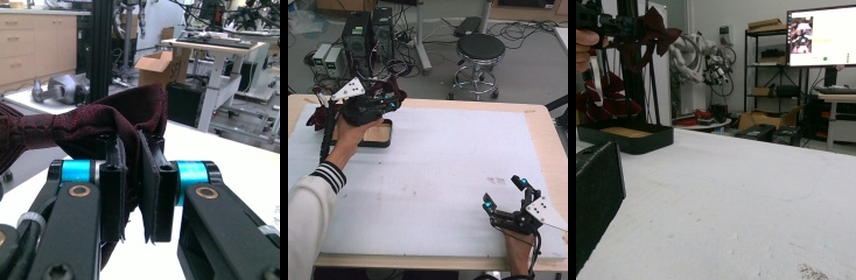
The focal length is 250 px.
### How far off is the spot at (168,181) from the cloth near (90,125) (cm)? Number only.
4.5

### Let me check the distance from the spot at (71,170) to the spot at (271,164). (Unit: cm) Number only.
55.6

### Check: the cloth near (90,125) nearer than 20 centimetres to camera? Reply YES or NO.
YES.

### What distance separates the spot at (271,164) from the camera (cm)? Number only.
55.7

